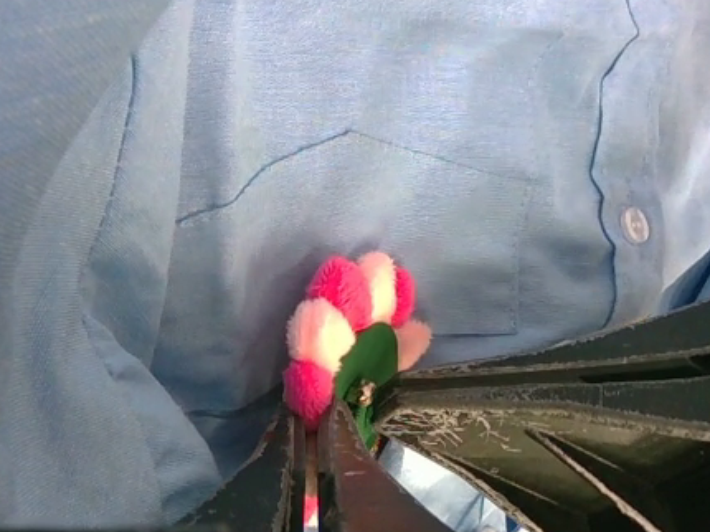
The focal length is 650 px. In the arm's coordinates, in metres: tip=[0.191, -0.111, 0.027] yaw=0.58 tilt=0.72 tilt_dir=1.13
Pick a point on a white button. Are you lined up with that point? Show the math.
White button: at (633, 220)
Spot straight below the gripper: (281, 388)
Error right in the picture: about 0.141 m
Error up in the picture: about 0.013 m
Picture right, in the arm's axes = (cos(yaw), sin(yaw)) = (cos(0.58), sin(0.58)) = (0.836, 0.548)
Picture up, in the arm's axes = (-sin(yaw), cos(yaw)) = (-0.548, 0.836)
Move = error right * picture right + error up * picture up = 0.141 * (0.836, 0.548) + 0.013 * (-0.548, 0.836) = (0.111, 0.088) m
Goal = tip + move = (0.191, -0.111) + (0.111, 0.088) = (0.302, -0.023) m
Length of the move = sqrt(0.111^2 + 0.088^2) = 0.142 m
Lined up (within 0.02 m)? 0.142 >= 0.02, so no
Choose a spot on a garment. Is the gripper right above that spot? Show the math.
Garment: at (560, 166)
Spot straight below the gripper: (281, 388)
Error right in the picture: about 0.101 m
Error up in the picture: about 0.038 m
Picture right, in the arm's axes = (cos(yaw), sin(yaw)) = (cos(0.58), sin(0.58)) = (0.836, 0.548)
Picture up, in the arm's axes = (-sin(yaw), cos(yaw)) = (-0.548, 0.836)
Move = error right * picture right + error up * picture up = 0.101 * (0.836, 0.548) + 0.038 * (-0.548, 0.836) = (0.064, 0.087) m
Goal = tip + move = (0.191, -0.111) + (0.064, 0.087) = (0.255, -0.024) m
Length of the move = sqrt(0.064^2 + 0.087^2) = 0.108 m
Lined up (within 0.02 m)? 0.108 >= 0.02, so no
